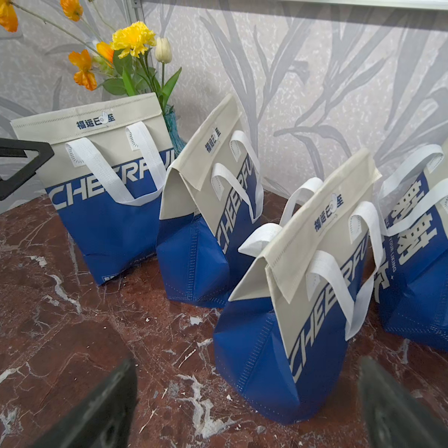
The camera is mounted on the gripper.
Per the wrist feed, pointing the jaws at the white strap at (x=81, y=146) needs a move up.
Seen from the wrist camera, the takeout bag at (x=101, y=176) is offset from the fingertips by 21.1 cm left.
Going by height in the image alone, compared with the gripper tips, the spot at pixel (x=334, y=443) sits lower.
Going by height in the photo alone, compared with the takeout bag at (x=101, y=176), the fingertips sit lower.
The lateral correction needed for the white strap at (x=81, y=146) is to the left.
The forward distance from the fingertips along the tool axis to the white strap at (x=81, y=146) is 28.9 cm.
